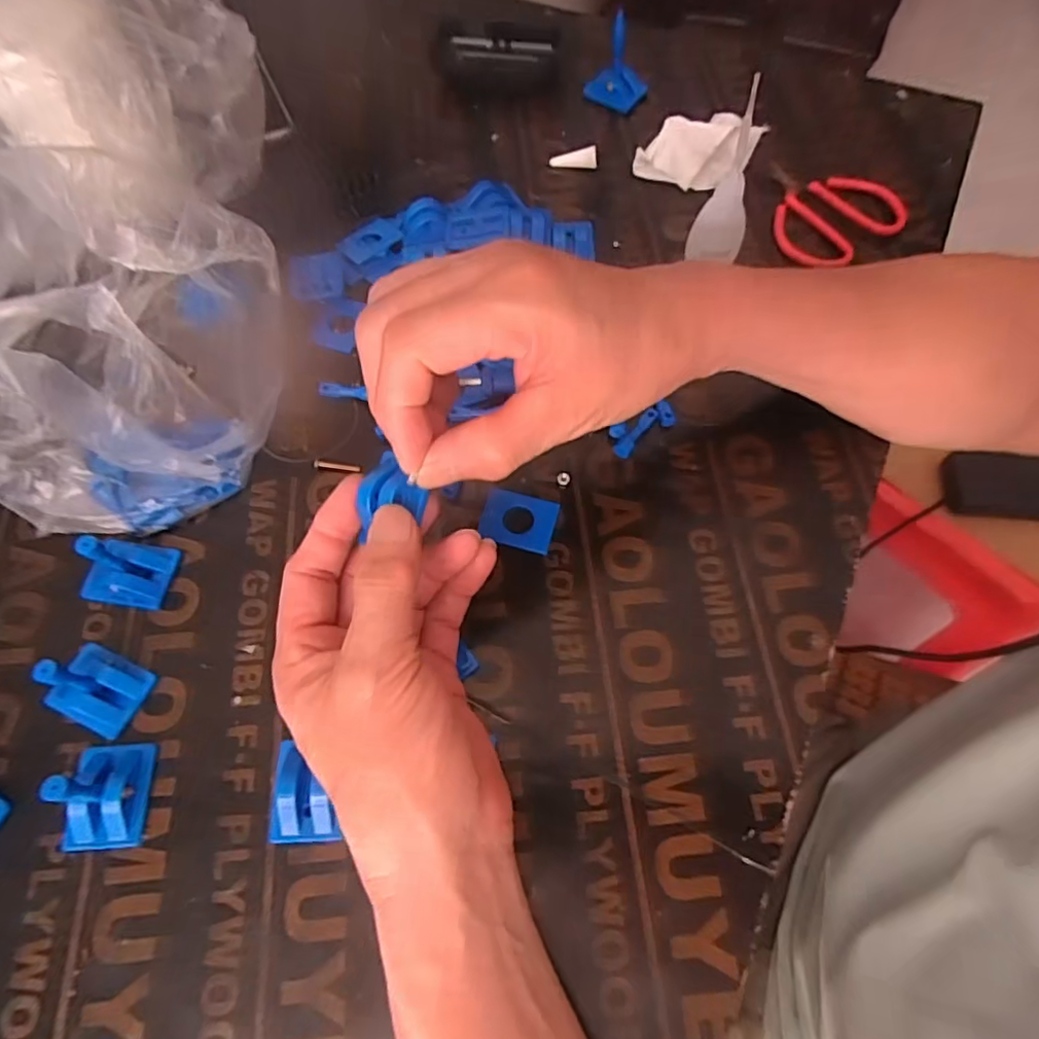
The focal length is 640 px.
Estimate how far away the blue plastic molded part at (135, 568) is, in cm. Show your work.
Edge pixels: (74, 549), (180, 565)
True size ≈ 5.5 cm
Apparent size = √((180 - 74)² + (565 - 549)²) = 107 px
Distance from the camera = focal length · true size / apparent size = 640 · 5.5 / 107 = 32.9 cm
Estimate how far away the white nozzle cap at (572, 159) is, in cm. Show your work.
Edge pixels: (548, 160), (597, 160)
True size ≈ 3.7 cm
Apparent size = 597 - 548 = 49 px
Distance from the camera = focal length · true size / apparent size = 640 · 3.7 / 49 = 48.3 cm
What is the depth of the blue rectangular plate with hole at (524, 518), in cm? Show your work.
Edge pixels: (481, 512), (555, 530)
True size ≈ 4.3 cm
Apparent size = √((555 - 481)² + (530 - 512)²) = 76 px
Distance from the camera = focal length · true size / apparent size = 640 · 4.3 / 76 = 36.2 cm
